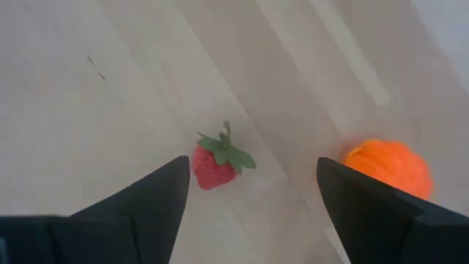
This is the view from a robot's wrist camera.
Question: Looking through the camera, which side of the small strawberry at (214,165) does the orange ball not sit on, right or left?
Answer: left

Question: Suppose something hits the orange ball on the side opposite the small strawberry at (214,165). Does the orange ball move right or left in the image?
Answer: left

